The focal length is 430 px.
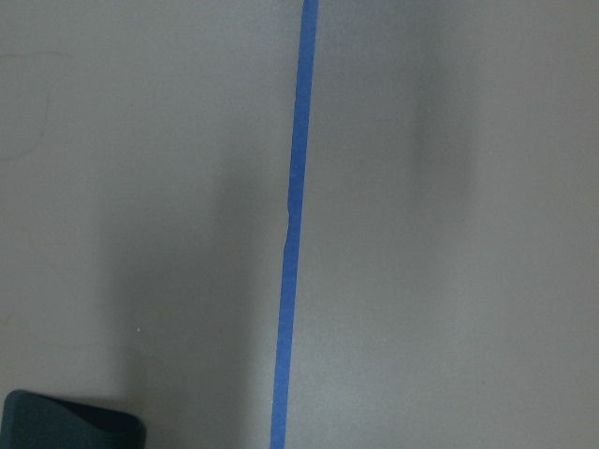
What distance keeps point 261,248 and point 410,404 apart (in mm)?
147

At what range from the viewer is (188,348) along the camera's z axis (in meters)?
0.295

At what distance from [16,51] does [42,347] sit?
7.90 inches

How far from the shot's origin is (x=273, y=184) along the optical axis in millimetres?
286

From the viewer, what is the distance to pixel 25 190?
29.1 cm

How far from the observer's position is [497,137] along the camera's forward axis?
0.920 feet

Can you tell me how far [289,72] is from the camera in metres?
0.281

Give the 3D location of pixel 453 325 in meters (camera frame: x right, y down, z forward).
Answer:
(0.103, 0.069, 0.289)

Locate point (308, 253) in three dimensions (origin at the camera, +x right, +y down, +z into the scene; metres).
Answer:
(0.006, 0.021, 0.289)

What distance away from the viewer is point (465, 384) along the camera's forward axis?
0.956 feet

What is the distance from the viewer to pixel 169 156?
28.7 centimetres

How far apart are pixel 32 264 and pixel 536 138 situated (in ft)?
1.138

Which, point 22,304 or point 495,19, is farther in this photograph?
point 22,304

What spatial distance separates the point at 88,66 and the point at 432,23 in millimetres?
226

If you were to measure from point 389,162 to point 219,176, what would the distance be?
0.113 meters

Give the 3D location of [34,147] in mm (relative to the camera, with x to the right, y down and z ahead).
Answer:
(-178, -51, 289)

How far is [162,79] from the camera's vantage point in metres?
0.284

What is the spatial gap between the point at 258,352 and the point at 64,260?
14.7cm

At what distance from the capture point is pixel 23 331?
29.8 centimetres
